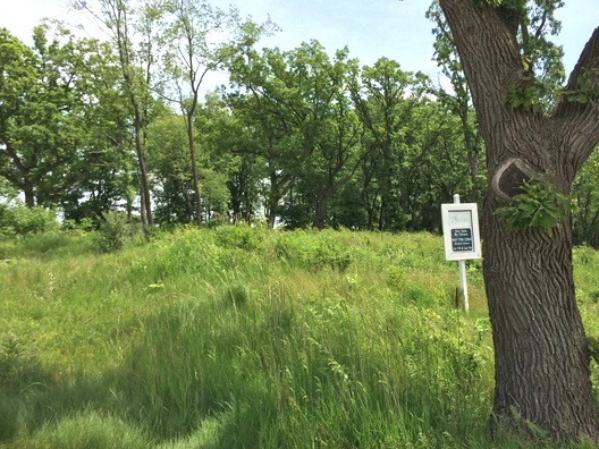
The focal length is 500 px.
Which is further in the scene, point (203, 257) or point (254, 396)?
point (203, 257)

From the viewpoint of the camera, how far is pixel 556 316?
3387 millimetres

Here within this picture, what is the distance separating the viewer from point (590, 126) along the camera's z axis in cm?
351

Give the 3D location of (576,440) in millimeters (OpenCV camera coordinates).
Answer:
(1813, 1413, 3216)

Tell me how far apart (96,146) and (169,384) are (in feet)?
105

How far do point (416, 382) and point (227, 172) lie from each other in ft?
142

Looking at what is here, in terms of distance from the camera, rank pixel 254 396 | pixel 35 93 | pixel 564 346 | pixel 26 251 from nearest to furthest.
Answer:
pixel 564 346 → pixel 254 396 → pixel 26 251 → pixel 35 93

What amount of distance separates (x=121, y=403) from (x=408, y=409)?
256cm

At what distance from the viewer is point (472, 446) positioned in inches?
121

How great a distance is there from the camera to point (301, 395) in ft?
12.8

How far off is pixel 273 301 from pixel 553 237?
117 inches

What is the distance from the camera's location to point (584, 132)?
11.6ft

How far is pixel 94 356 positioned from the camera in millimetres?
5986

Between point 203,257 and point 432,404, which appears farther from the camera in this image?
point 203,257

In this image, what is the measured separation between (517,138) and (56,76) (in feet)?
133

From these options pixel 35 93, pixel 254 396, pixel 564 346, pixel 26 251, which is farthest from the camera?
pixel 35 93

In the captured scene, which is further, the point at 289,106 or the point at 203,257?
the point at 289,106

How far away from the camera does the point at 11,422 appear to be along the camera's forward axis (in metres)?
4.21

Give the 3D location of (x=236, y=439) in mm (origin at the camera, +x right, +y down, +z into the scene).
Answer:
(-462, 1584, 3692)

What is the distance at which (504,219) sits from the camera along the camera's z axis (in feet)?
11.0

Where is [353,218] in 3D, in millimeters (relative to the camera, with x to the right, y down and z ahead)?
(4909, -559, 45553)

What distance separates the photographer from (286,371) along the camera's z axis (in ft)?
13.3

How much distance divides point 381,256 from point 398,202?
107 feet
